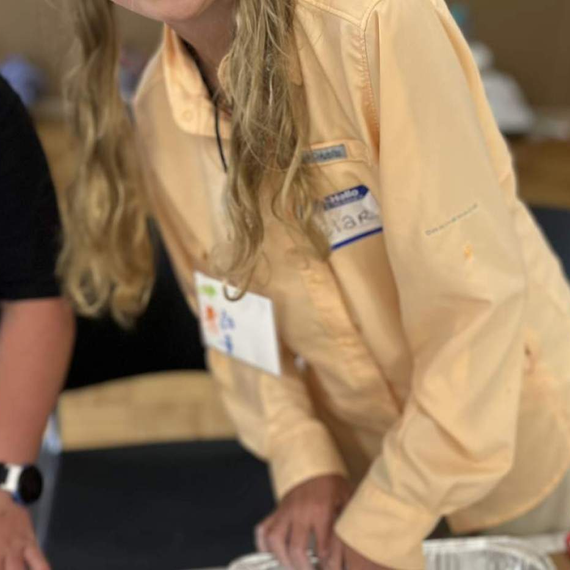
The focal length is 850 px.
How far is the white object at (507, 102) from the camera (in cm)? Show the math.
Opposite edges: (495, 69), (522, 135)
Physical size ≈ 32.2 cm
Size in pixels = √((522 − 495)² + (135 − 69)²) = 71 px
Distance from the camera = focal length × physical size / size in pixels = 850 × 32.2 / 71 = 385.5 cm
